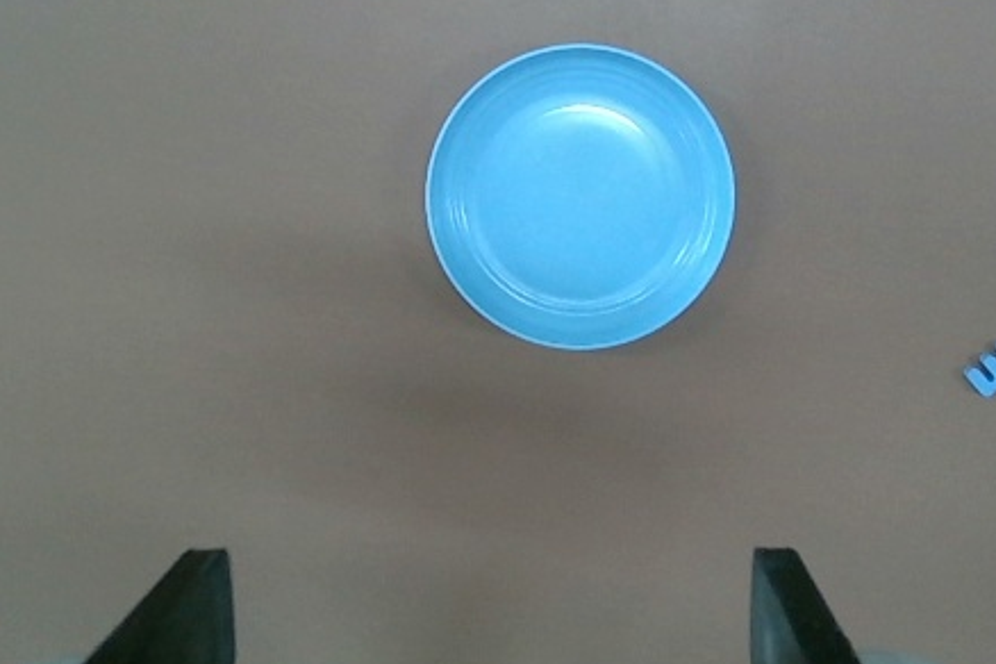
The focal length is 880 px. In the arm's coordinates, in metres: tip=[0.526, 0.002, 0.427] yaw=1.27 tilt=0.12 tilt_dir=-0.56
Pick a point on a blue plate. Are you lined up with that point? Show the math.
Blue plate: at (581, 180)
Spot straight below the gripper: (554, 199)
Gap right in the image ≈ 0.017 m
Gap up in the image ≈ 0.012 m
Image right, in the arm's axes = (cos(yaw), sin(yaw)) = (cos(1.27), sin(1.27)) = (0.296, 0.955)
Image up, in the arm's axes = (-sin(yaw), cos(yaw)) = (-0.955, 0.296)
Move = gap right * image right + gap up * image up = 0.017 * (0.296, 0.955) + 0.012 * (-0.955, 0.296) = (-0.006, 0.020) m
New position = tip + move = (0.526, 0.002) + (-0.006, 0.020) = (0.520, 0.022) m
Length of the move = sqrt((-0.006)^2 + 0.020^2) = 0.021 m
Lined up (within 0.02 m)? 0.021 >= 0.02, so no
